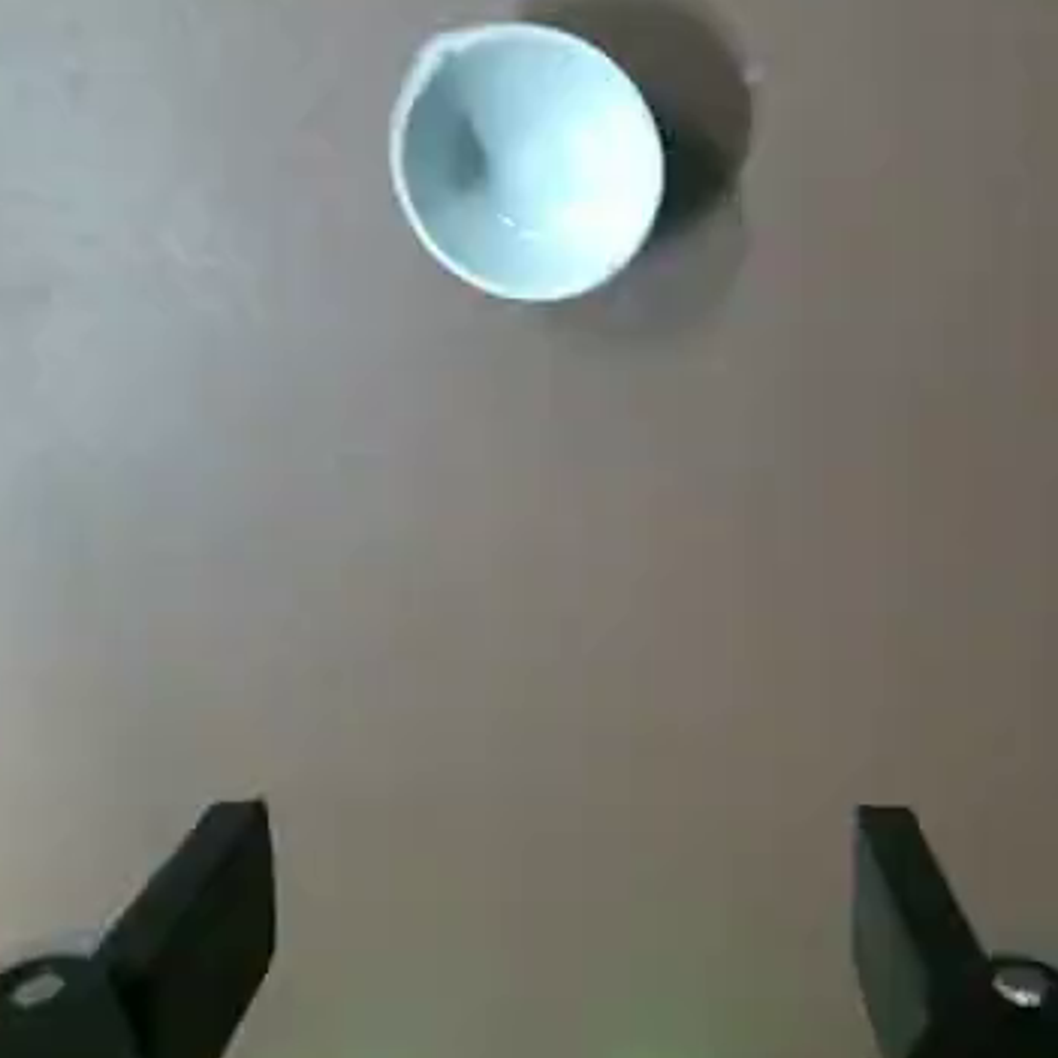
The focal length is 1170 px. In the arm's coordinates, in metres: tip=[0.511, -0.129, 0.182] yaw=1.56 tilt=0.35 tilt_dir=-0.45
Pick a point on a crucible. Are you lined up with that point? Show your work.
Crucible: at (532, 155)
Going straight down, the gripper lands at: (702, 353)
Error right in the picture ≈ -0.043 m
Error up in the picture ≈ 0.055 m
Picture right, in the arm's axes = (cos(yaw), sin(yaw)) = (cos(1.56), sin(1.56)) = (0.011, 1.000)
Picture up, in the arm's axes = (-sin(yaw), cos(yaw)) = (-1.000, 0.011)
Move = error right * picture right + error up * picture up = -0.043 * (0.011, 1.000) + 0.055 * (-1.000, 0.011) = (-0.055, -0.042) m
New position = tip + move = (0.511, -0.129) + (-0.055, -0.042) = (0.456, -0.171) m
Length of the move = sqrt((-0.055)^2 + (-0.042)^2) = 0.069 m
Lined up (within 0.02 m)? 0.069 >= 0.02, so no
